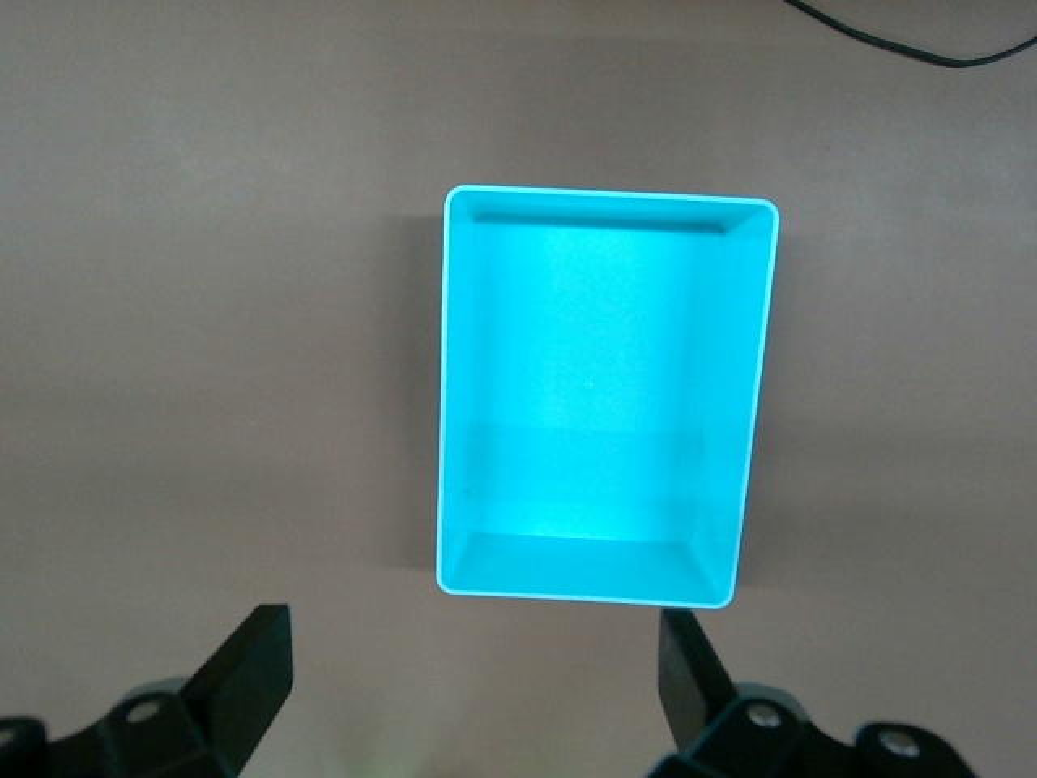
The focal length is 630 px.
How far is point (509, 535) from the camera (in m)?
0.588
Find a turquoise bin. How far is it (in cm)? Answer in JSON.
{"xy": [606, 312], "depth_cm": 55.1}
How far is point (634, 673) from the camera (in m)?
0.605
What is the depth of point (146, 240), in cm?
55.1
